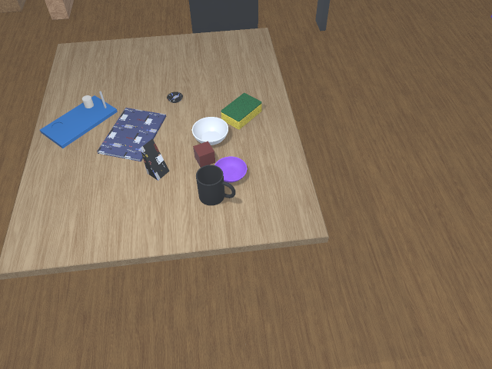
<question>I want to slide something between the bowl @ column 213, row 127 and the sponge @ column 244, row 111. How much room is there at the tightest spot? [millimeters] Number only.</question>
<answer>26</answer>
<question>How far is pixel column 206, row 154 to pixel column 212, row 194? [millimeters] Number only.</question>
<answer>146</answer>
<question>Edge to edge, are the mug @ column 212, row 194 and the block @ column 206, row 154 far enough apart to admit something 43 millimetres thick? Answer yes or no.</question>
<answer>Yes.</answer>
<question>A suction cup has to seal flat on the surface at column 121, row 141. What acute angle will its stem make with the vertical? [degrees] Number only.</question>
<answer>0</answer>
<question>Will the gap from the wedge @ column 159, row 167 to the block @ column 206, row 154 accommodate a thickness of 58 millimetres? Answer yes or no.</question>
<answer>Yes.</answer>
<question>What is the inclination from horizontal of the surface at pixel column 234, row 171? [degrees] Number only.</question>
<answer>2</answer>
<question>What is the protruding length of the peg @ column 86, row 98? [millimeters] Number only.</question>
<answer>30</answer>
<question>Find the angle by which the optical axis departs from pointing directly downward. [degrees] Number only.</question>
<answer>40</answer>
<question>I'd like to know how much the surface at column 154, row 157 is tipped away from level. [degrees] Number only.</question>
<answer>67</answer>
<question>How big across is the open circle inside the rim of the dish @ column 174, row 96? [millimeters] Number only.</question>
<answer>46</answer>
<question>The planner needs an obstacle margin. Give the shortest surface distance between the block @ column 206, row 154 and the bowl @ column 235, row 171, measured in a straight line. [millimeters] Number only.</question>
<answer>17</answer>
